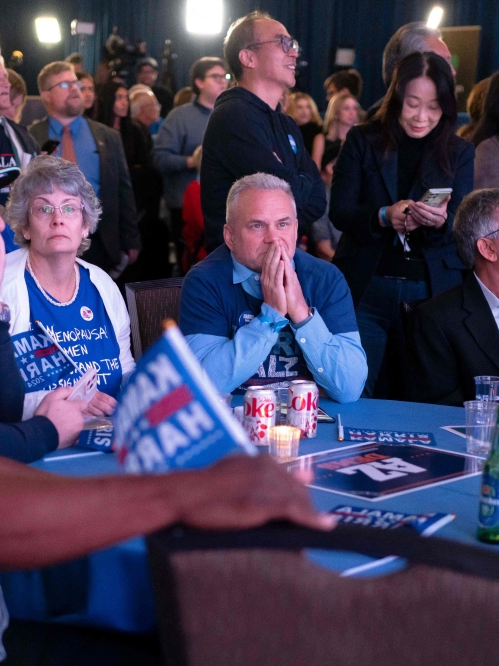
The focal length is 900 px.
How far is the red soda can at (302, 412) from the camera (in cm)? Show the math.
Edge pixels: (306, 380), (303, 438)
Real span ≈ 13.6 cm
Apparent span = √((306 − 303)² + (438 − 380)²) = 58 px
Distance = focal length × real span / apparent span = 900 × 13.6 / 58 = 211.0 cm
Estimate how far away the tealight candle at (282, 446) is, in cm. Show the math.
Edge pixels: (284, 425), (284, 462)
Real span ≈ 8.1 cm
Apparent span = 462 − 425 = 37 px
Distance = focal length × real span / apparent span = 900 × 8.1 / 37 = 197.0 cm
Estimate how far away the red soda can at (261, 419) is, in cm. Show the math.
Edge pixels: (260, 385), (258, 445)
Real span ≈ 13.6 cm
Apparent span = √((260 − 258)² + (445 − 385)²) = 60 px
Distance = focal length × real span / apparent span = 900 × 13.6 / 60 = 204.0 cm
